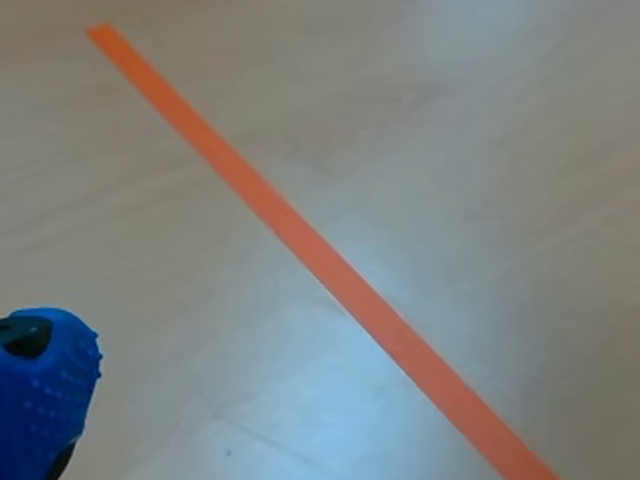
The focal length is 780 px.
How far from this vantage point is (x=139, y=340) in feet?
1.243

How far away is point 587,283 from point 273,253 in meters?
0.169

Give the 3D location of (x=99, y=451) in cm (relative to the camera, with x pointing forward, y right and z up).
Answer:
(33.6, -9.6, -9.3)

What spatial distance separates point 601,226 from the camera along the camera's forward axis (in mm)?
441

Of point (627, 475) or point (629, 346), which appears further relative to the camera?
point (629, 346)

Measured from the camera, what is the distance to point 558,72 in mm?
549

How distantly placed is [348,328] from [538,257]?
4.60 inches

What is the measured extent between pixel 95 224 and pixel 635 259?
298 mm

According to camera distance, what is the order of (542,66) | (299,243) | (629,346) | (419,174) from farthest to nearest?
(542,66) > (419,174) > (299,243) > (629,346)

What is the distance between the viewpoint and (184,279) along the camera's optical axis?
0.406 m

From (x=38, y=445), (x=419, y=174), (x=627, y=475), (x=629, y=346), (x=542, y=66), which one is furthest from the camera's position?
(x=542, y=66)

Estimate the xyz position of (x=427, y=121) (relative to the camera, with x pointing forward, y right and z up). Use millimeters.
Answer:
(505, 69, 75)

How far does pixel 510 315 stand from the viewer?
1.292ft

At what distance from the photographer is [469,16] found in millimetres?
596

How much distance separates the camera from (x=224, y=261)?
0.416 meters

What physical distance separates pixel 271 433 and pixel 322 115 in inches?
9.18

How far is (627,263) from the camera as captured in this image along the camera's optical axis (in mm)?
421

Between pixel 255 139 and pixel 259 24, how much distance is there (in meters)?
0.131

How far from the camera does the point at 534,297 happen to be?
403mm

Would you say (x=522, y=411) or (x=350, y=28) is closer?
(x=522, y=411)

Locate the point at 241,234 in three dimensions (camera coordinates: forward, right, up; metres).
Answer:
(0.431, -0.043, 0.003)

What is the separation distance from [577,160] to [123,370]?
0.979 feet

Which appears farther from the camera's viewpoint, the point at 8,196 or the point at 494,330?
the point at 8,196
